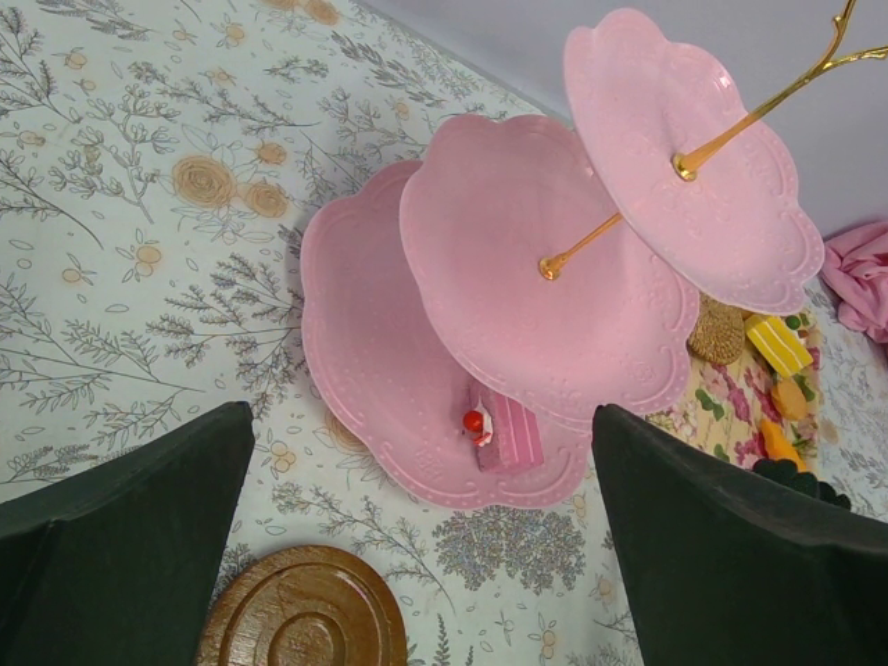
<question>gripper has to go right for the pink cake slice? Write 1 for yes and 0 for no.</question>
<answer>1</answer>
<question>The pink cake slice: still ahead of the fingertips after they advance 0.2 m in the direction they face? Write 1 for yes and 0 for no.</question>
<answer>0</answer>
